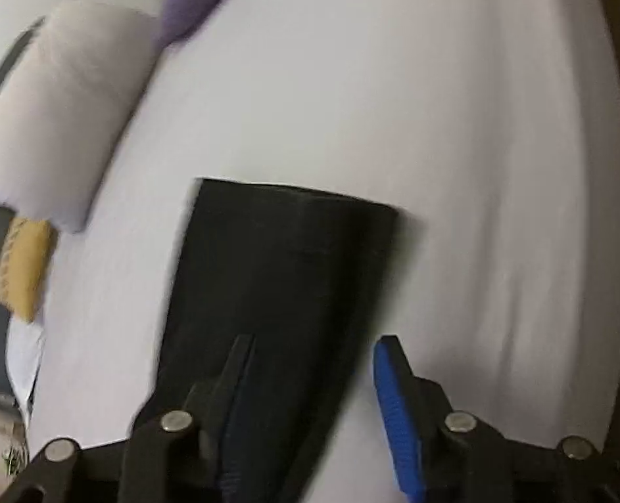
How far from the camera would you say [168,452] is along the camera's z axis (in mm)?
70

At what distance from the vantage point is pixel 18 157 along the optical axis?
743 mm

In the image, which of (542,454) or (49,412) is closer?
(542,454)

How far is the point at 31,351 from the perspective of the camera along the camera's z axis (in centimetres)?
119.3

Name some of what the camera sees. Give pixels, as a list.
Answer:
- pants (275,285)
- bed (446,114)

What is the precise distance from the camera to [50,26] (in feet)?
2.500

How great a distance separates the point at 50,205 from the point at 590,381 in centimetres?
101.2

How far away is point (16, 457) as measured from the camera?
1356mm

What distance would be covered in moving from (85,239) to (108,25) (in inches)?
20.85

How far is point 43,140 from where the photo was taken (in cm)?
76.0

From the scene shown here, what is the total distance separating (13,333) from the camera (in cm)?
127.3

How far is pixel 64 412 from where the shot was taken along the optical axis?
26.24 inches

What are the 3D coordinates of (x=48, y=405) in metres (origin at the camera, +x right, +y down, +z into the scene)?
(-0.681, 0.409, 0.848)

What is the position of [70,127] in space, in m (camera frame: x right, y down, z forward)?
(-0.551, -0.282, 0.786)

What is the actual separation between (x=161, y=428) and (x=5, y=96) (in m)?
1.066

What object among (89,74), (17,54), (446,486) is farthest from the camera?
(17,54)

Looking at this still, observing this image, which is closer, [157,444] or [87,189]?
[157,444]

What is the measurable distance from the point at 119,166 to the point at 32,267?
727mm
